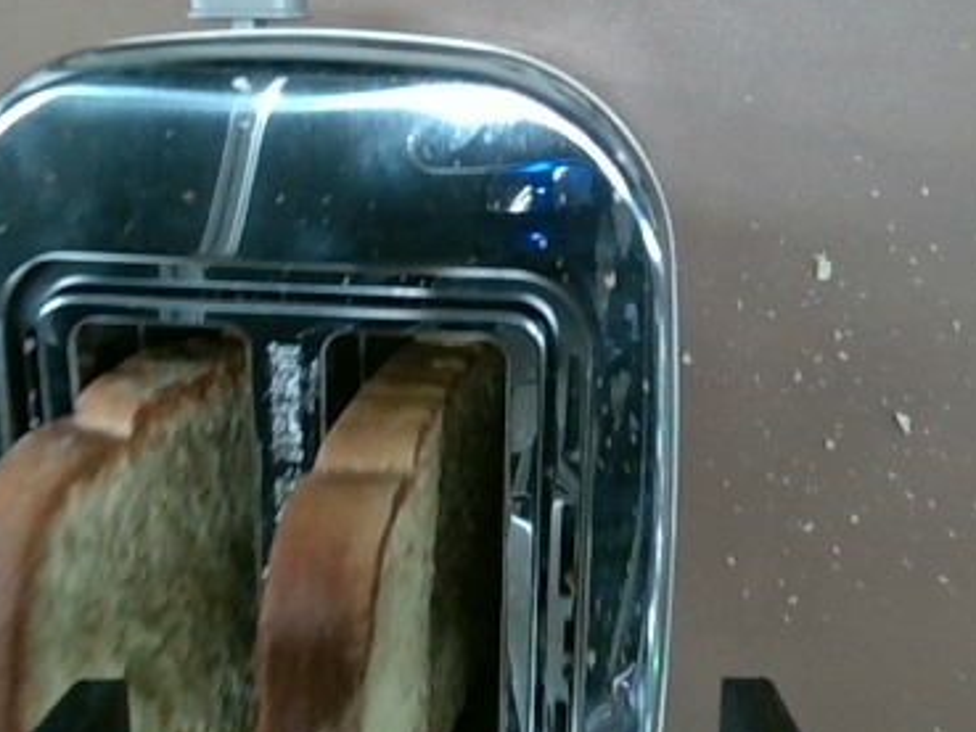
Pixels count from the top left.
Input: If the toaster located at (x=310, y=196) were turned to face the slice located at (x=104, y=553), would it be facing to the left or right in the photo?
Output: Left
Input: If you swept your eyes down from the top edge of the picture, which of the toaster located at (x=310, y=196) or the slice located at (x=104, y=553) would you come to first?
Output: The toaster
